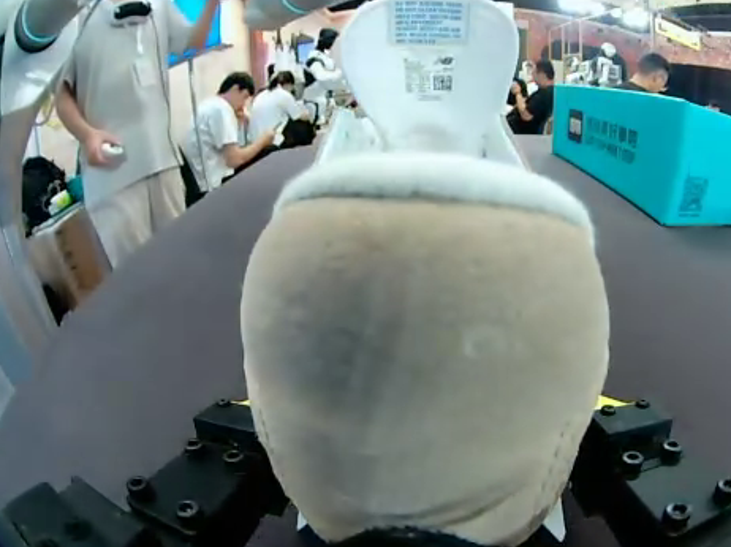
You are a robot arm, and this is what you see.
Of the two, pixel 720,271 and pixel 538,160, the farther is pixel 538,160.
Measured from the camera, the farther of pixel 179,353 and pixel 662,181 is pixel 662,181.
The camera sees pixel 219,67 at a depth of 284 cm.
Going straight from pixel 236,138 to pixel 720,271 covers 192 cm.
